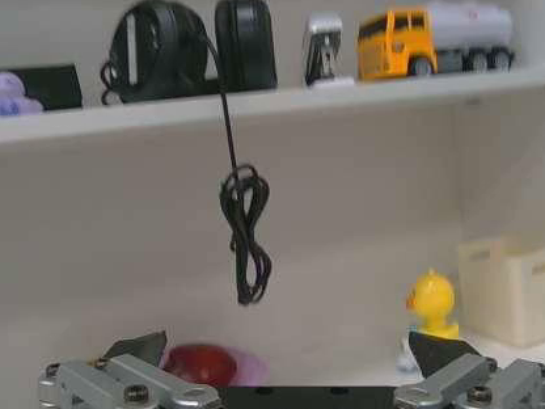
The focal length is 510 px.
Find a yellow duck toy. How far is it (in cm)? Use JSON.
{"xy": [431, 298], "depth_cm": 61.1}
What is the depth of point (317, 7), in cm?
71.3
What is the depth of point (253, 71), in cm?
46.0
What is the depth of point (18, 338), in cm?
60.2
